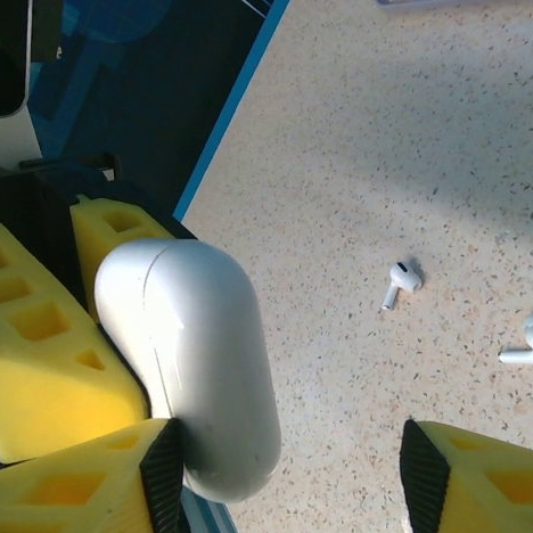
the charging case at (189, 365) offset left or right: Left 0.8 inches
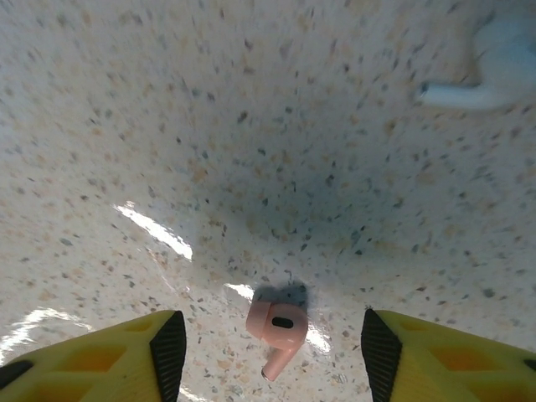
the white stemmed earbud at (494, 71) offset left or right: Right 2.4 inches
